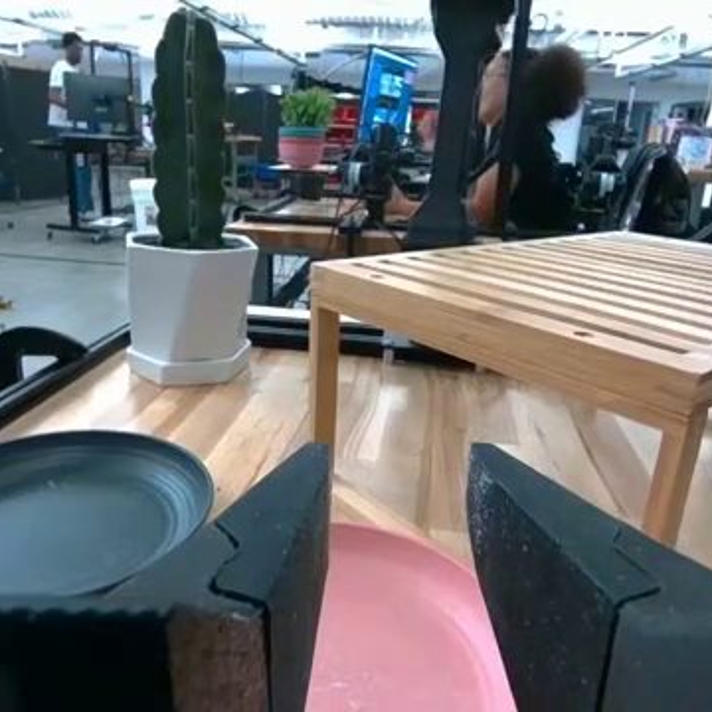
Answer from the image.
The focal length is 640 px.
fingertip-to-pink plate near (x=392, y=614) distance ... 27.3 cm.
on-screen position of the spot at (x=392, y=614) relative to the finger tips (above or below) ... Below.
